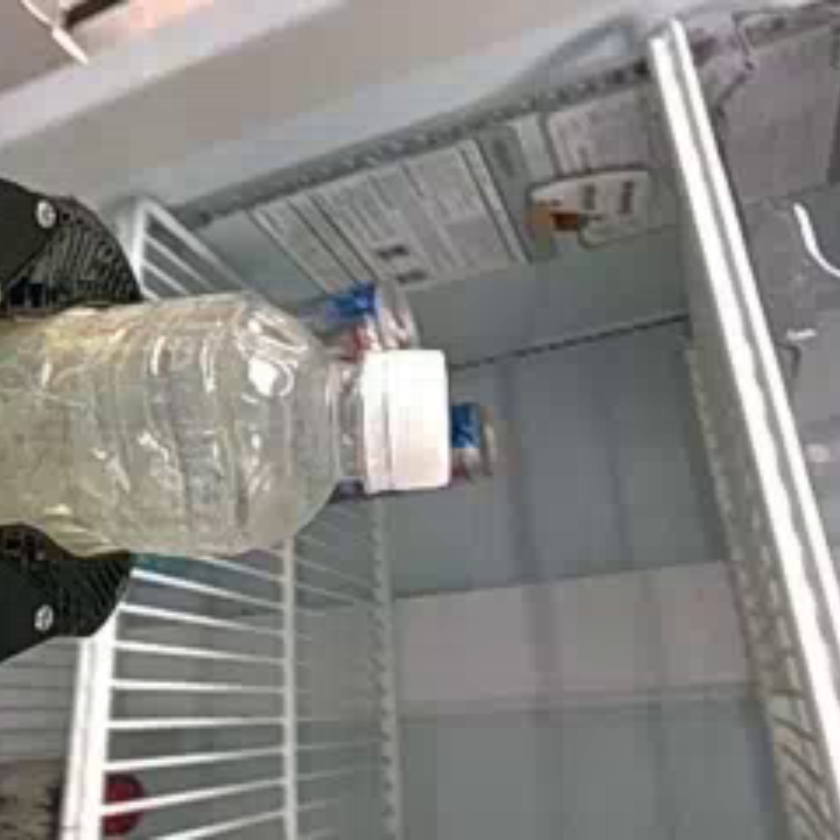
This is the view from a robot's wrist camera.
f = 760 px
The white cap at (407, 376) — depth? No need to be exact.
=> Its depth is about 16 cm.
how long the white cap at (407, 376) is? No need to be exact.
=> It measures roughly 3 cm.
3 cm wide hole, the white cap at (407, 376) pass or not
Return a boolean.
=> True
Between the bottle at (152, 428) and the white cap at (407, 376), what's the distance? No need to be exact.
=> About 5 cm apart.
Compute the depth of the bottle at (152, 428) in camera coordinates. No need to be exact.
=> That's 14 cm.
